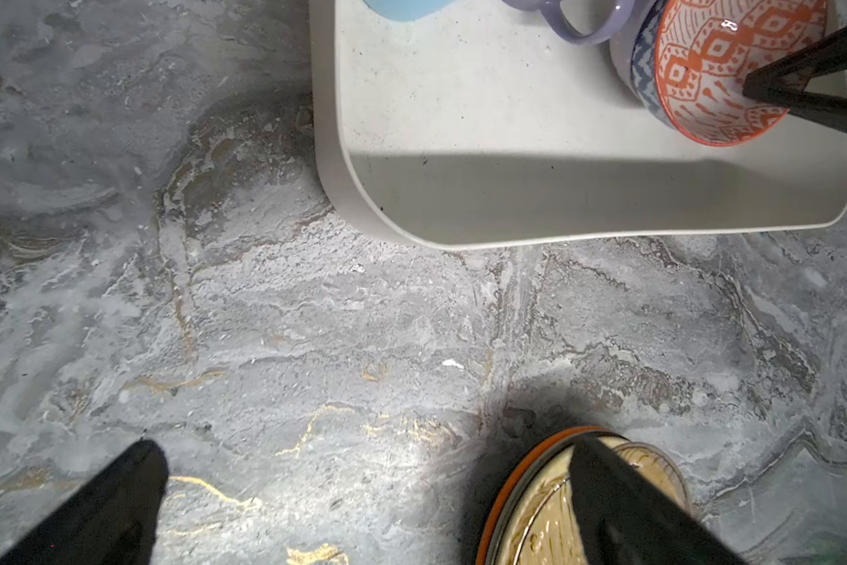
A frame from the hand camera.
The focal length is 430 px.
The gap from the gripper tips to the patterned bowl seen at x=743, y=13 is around 34.9 cm.
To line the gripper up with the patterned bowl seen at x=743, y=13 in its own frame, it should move 24.4 cm right and 7.6 cm up.
